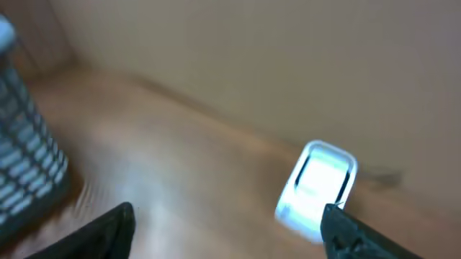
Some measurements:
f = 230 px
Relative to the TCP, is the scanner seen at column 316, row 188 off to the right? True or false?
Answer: True
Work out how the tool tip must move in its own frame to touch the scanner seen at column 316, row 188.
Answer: Right: 140 mm, down: 171 mm, forward: 229 mm
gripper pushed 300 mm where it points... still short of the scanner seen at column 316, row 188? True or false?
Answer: False
